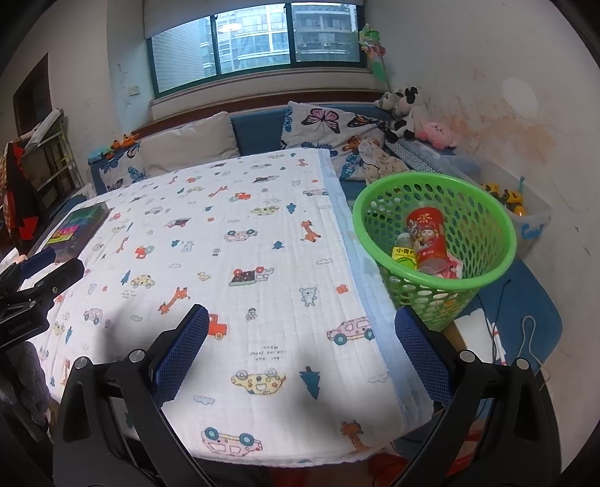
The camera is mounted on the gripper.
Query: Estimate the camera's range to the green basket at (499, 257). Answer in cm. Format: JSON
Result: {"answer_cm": 25}
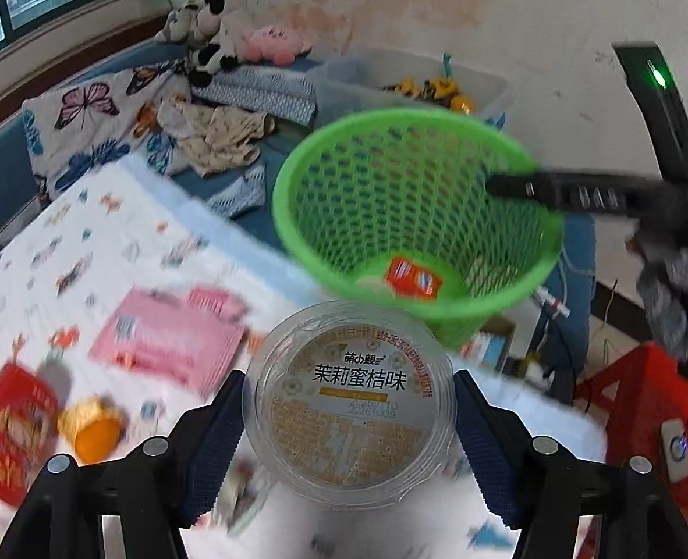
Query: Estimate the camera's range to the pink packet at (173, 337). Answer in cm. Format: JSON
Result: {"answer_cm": 22}
